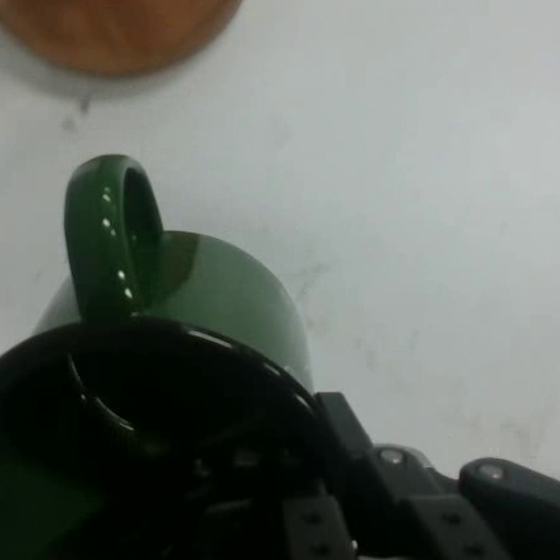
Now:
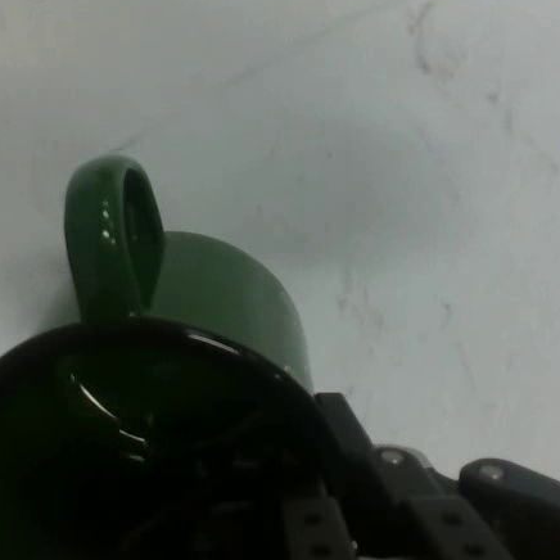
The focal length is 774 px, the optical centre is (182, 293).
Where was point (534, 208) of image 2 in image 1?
[409, 414]
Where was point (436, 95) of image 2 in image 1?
[329, 336]
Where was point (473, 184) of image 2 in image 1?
[363, 398]
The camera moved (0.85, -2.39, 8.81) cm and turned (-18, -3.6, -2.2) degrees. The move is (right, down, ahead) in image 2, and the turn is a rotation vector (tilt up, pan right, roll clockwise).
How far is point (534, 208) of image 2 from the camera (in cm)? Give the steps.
In image 1: (409, 414)
Lens distortion: small
Without the rotation = (409, 414) rotated by (18, 3.6, 2.2) degrees = (463, 179)
Parallax in x = 463 - 534 = -71 px
Pixels from centre = 463 - 182 = 281 px
Depth = (focal length * move right - pixels from centre * move ahead) / parallax = (774 * 0.85 - 281 * 8.81) / (-71) = (657.9 - 2475.61) / (-71) = -1817.71 / (-71) = 25.6 cm
